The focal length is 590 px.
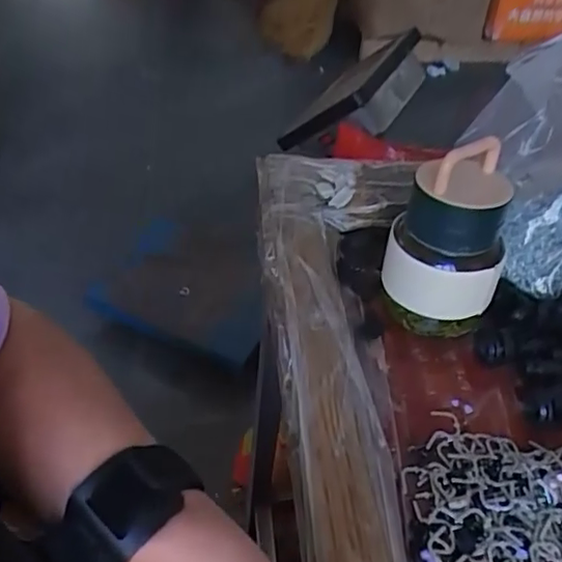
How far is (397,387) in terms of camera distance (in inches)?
15.52

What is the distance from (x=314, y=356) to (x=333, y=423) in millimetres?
51

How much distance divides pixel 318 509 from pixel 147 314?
1179mm

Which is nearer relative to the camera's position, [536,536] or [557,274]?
[536,536]

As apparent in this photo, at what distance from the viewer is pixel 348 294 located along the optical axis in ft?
1.51

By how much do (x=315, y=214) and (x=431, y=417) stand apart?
20.6cm

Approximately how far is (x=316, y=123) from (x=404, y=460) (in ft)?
1.91

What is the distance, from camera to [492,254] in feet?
1.27

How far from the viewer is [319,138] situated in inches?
32.54

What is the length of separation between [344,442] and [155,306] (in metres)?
1.16

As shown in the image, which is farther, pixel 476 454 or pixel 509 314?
pixel 509 314

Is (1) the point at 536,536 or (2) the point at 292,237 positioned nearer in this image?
(1) the point at 536,536

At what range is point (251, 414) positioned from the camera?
4.446ft

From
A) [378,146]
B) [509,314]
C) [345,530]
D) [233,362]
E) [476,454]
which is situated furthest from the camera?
[233,362]

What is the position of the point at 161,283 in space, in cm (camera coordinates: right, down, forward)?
(-29.6, 0.6, 146.5)

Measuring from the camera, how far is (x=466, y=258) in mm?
386

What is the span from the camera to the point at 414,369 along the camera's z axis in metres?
0.41

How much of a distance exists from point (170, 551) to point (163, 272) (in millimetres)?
1327

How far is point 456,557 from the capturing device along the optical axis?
0.31 metres

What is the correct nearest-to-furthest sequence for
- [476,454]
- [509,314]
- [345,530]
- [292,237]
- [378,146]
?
[345,530] → [476,454] → [509,314] → [292,237] → [378,146]

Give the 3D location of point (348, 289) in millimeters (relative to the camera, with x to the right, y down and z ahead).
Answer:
(53, 7, 466)

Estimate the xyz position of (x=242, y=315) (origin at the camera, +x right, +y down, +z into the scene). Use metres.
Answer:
(-0.089, 0.079, 1.350)

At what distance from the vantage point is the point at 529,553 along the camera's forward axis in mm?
311
